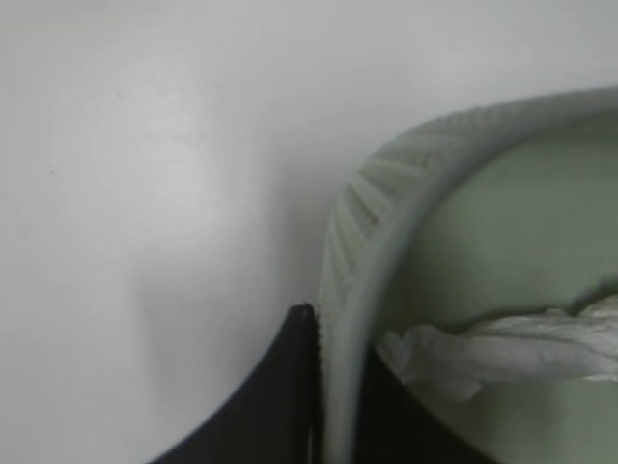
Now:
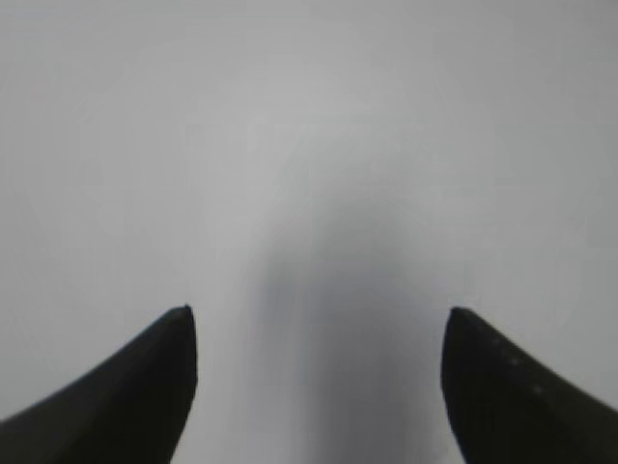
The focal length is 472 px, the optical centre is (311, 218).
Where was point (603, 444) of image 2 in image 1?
on the gripper
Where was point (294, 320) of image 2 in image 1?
out of view
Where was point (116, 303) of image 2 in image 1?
out of view
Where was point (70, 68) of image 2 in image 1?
out of view
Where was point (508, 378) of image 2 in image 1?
on the gripper
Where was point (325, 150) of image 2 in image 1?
out of view
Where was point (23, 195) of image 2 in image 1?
out of view
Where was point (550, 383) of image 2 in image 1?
on the gripper
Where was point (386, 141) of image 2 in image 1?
out of view
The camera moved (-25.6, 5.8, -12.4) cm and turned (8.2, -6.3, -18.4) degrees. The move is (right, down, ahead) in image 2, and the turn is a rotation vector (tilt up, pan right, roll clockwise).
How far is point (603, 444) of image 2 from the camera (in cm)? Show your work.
Same point in image 1: it moves with the camera, so can't triangulate
Estimated depth ≈ 6.5 cm
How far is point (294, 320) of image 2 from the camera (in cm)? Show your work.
Same point in image 1: out of view, so can't triangulate
Estimated depth ≈ 32.0 cm
